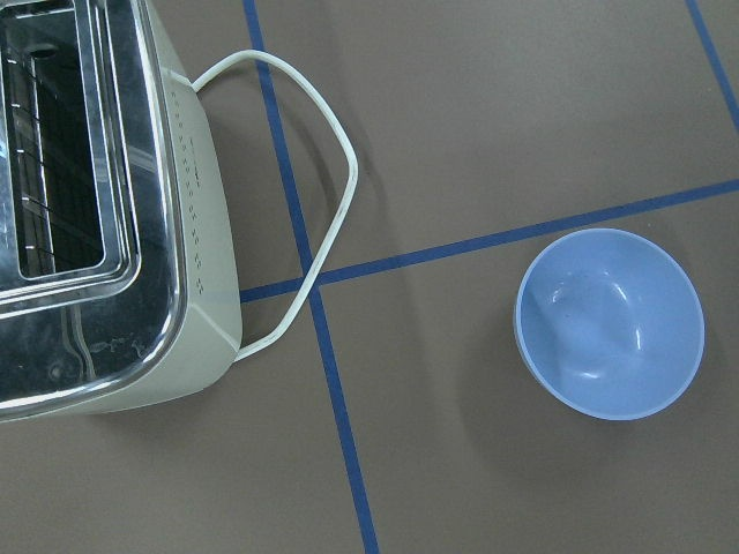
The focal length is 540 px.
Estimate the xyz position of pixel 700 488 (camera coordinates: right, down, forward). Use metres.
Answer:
(0.257, 0.163, 0.414)

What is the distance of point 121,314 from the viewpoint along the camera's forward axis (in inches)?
9.25

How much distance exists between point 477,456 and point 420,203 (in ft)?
0.678

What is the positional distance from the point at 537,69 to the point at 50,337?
1.429ft

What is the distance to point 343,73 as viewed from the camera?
469 mm

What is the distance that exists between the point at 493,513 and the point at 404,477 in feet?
0.236

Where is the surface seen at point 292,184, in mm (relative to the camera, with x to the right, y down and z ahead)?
(-64, -79, 446)

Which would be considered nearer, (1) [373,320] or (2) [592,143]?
(1) [373,320]

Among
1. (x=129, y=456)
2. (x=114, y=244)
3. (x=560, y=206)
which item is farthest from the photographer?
(x=560, y=206)

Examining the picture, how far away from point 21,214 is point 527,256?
0.354 metres

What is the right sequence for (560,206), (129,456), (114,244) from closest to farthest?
1. (114,244)
2. (129,456)
3. (560,206)

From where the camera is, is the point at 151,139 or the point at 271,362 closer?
the point at 151,139

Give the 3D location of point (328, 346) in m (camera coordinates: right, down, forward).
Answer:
(-0.032, 0.053, 0.421)

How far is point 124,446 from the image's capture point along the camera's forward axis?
39.9cm

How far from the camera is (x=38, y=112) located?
29.8 centimetres

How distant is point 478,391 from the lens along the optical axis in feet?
1.380

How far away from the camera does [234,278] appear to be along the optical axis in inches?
15.66

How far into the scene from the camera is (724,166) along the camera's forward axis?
0.470 m

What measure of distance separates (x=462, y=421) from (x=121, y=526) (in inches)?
10.35

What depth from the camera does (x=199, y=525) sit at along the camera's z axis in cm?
39.1

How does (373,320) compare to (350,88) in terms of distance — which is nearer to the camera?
(373,320)

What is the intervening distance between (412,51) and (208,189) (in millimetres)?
241

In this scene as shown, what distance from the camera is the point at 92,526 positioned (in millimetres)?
387
